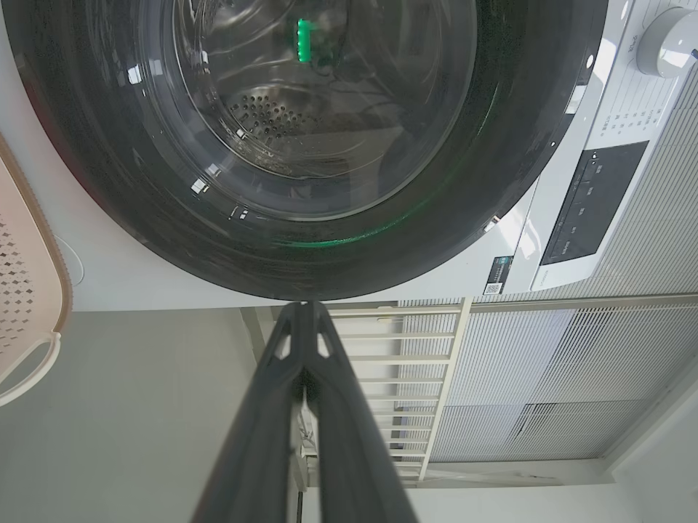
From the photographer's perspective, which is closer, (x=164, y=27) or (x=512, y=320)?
(x=164, y=27)

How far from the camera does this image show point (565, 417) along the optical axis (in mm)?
2272

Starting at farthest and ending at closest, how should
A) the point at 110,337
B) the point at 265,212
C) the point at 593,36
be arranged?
the point at 110,337 > the point at 265,212 > the point at 593,36

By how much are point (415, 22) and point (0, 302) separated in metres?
0.545

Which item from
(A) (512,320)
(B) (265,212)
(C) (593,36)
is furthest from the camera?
(A) (512,320)

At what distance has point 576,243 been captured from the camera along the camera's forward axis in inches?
19.25

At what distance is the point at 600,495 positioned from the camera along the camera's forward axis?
236.0cm

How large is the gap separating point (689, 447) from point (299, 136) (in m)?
2.733

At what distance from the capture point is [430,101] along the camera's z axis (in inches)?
13.36

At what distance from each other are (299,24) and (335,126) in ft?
0.333

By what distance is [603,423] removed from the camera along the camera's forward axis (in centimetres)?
230.6

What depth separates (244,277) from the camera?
0.406 meters

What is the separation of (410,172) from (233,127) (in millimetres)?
198

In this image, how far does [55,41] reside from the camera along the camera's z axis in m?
0.250

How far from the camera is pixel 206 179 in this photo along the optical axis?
1.261 feet

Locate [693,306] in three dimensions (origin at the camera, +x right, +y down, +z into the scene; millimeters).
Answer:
(1557, 202, 1742)

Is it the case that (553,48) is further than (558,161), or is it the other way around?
(558,161)

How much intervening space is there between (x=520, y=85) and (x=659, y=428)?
270.9 cm

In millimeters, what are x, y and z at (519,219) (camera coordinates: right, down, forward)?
(200, -51, 444)

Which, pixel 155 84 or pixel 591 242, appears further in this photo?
pixel 591 242

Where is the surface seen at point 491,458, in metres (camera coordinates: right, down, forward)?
(0.981, 1.368, 2.595)

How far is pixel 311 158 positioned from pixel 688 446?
2709 millimetres

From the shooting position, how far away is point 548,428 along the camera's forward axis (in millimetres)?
2347
